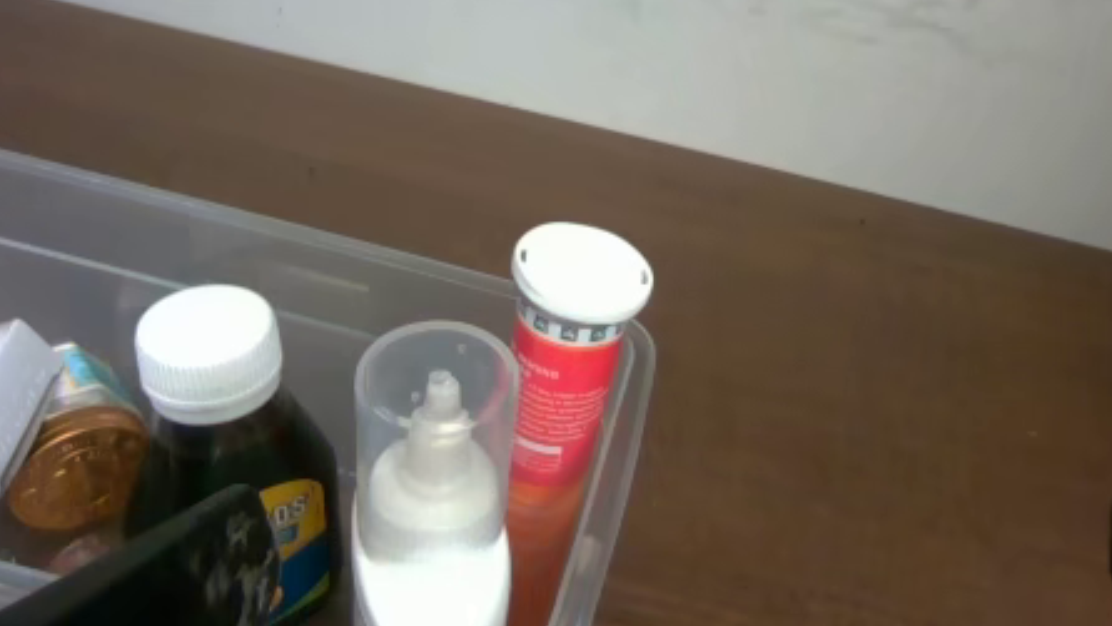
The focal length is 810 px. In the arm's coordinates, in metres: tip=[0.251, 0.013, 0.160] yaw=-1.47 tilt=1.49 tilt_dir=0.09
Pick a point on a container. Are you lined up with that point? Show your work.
Container: at (619, 445)
Going straight down, the gripper lands: below the image
Gap right in the image ≈ 0.003 m
Gap up in the image ≈ 0.088 m
Image right, in the arm's axes = (cos(yaw), sin(yaw)) = (cos(-1.47), sin(-1.47)) = (0.101, -0.995)
Image up, in the arm's axes = (-sin(yaw), cos(yaw)) = (0.995, 0.101)
Move = gap right * image right + gap up * image up = 0.003 * (0.101, -0.995) + 0.088 * (0.995, 0.101) = (0.088, 0.006) m
Goal = tip + move = (0.251, 0.013) + (0.088, 0.006) = (0.339, 0.019) m
Distance to move = sqrt(0.088^2 + 0.006^2) = 0.088 m
Lined up (within 0.02 m)? 0.088 >= 0.02, so no
